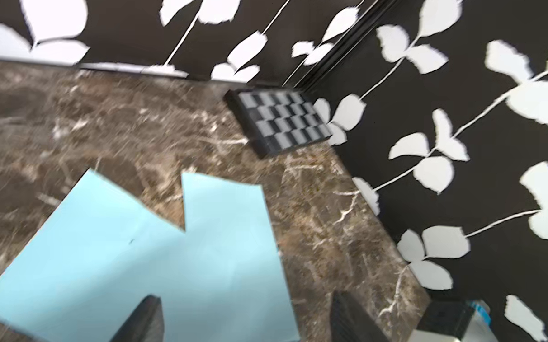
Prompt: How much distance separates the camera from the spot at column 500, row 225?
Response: approx. 70.8 centimetres

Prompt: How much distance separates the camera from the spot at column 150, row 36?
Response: approx. 45.0 centimetres

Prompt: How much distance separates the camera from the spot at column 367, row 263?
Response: approx. 63.2 centimetres

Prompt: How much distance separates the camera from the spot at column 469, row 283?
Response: approx. 76.0 centimetres

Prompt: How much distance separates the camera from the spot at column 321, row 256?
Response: approx. 54.5 centimetres

